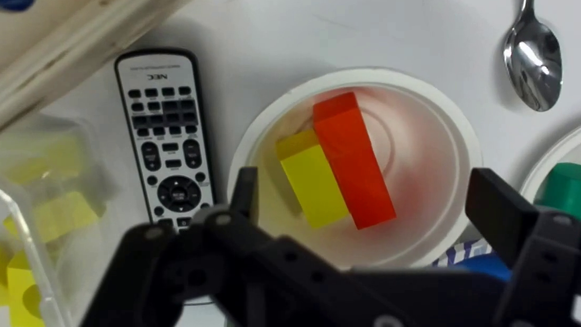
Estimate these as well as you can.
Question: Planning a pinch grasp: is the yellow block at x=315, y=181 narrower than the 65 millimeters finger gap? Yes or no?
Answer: Yes

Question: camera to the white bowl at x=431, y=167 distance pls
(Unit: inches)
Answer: ~10.3 inches

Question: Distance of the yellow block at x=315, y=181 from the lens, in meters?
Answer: ~0.257 meters

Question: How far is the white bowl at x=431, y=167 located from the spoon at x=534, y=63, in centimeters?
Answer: ~9.4 centimeters

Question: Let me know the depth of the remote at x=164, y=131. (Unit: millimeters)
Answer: ~255 millimeters

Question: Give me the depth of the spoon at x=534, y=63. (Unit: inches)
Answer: ~9.9 inches

